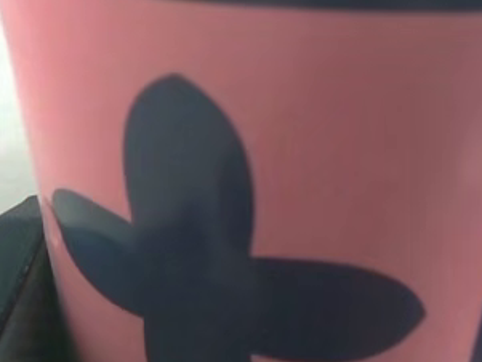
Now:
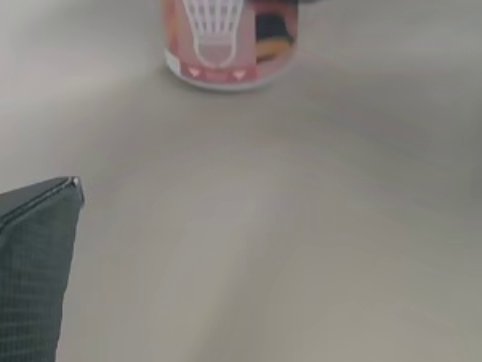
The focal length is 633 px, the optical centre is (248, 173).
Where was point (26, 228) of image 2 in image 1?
on the gripper
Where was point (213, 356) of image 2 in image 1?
out of view
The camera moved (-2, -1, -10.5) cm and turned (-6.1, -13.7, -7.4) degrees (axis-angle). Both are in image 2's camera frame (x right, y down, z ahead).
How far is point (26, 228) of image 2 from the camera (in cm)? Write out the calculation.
Match in image 1: it moves with the camera, so can't triangulate
Depth ≈ 7.8 cm
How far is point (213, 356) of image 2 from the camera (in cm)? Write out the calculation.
Match in image 1: out of view, so can't triangulate
Depth ≈ 20.2 cm
